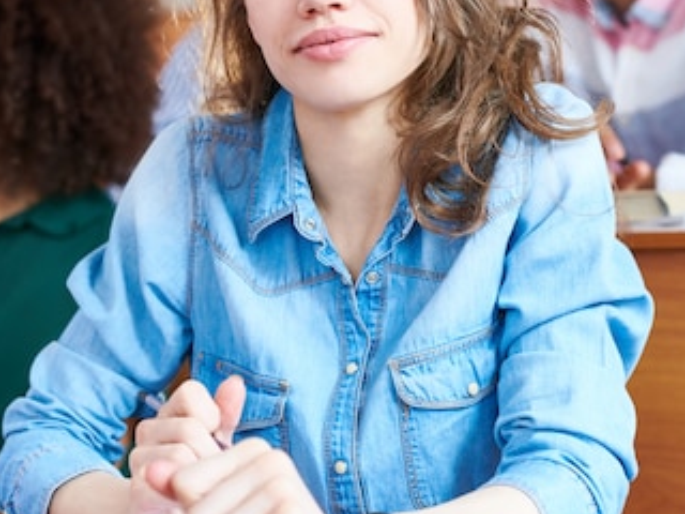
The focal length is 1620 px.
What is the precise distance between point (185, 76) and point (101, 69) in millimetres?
183

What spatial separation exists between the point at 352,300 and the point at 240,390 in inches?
9.3

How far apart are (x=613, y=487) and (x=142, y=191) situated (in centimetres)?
48

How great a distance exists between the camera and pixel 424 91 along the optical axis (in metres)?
1.33

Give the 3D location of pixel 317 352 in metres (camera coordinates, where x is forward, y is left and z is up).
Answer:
(1.31, 0.02, -0.08)

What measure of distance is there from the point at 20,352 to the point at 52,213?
196 mm

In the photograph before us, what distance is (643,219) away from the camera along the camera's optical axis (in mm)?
1936

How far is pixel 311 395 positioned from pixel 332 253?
12 cm

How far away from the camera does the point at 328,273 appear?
1.32 metres

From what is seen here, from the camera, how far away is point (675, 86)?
98.2 inches

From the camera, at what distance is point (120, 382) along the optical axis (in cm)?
139

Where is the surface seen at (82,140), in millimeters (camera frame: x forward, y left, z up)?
(2094, 339, 152)

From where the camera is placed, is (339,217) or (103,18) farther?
(103,18)

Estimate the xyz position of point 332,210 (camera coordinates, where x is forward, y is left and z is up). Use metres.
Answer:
(1.37, 0.01, 0.04)

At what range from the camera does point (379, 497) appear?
129cm

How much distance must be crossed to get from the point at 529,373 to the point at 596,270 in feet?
0.32

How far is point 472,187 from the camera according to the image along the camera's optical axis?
1284mm

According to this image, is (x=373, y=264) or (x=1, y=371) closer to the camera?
(x=373, y=264)

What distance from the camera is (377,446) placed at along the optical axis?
1286 millimetres

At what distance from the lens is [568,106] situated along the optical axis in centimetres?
133

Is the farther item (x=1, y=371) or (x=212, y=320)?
(x=1, y=371)
